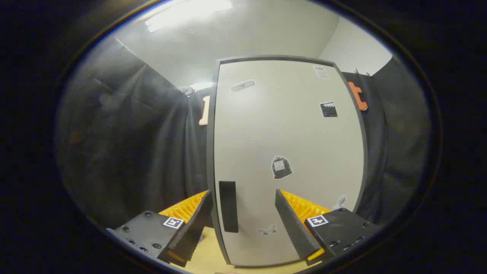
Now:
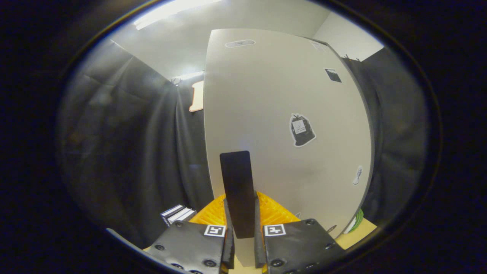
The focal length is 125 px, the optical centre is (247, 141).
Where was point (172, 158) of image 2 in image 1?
[179, 167]
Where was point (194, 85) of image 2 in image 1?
[205, 98]
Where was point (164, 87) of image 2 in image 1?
[176, 98]
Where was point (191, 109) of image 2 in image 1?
[200, 122]
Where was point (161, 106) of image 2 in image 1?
[172, 116]
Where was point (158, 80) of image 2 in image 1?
[171, 91]
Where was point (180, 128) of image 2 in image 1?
[189, 139]
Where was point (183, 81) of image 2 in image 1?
[194, 92]
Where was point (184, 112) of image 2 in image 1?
[194, 124]
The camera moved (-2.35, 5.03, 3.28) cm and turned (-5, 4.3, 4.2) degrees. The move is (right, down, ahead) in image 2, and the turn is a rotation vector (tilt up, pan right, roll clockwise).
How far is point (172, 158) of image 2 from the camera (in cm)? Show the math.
Match in image 1: (179, 167)
Lens distortion: too large to triangulate
Depth by eye ~ 74.0 cm
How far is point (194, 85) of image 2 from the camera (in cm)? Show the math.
Match in image 1: (205, 98)
Lens distortion: too large to triangulate
Depth by eye ~ 88.3 cm
